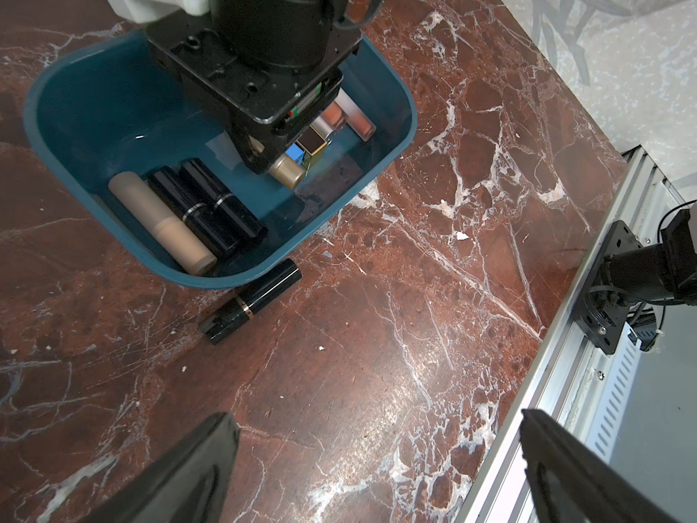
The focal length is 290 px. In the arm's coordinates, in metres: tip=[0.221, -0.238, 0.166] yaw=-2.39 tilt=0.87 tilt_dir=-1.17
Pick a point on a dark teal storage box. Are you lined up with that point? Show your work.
Dark teal storage box: at (109, 117)
Spot straight below the gripper: (302, 392)
Gap right in the picture: about -0.152 m
Gap up in the picture: about 0.174 m
Picture right, in the arm's axes = (cos(yaw), sin(yaw)) = (cos(-2.39), sin(-2.39)) = (-0.731, -0.683)
Picture up, in the arm's axes = (-sin(yaw), cos(yaw)) = (0.683, -0.731)
Move = gap right * picture right + gap up * picture up = -0.152 * (-0.731, -0.683) + 0.174 * (0.683, -0.731) = (0.230, -0.023) m
Target = tip + move = (0.221, -0.238) + (0.230, -0.023) = (0.451, -0.261) m
Length of the move = sqrt(0.230^2 + (-0.023)^2) = 0.231 m
Lined up (within 0.02 m)? 0.231 >= 0.02, so no
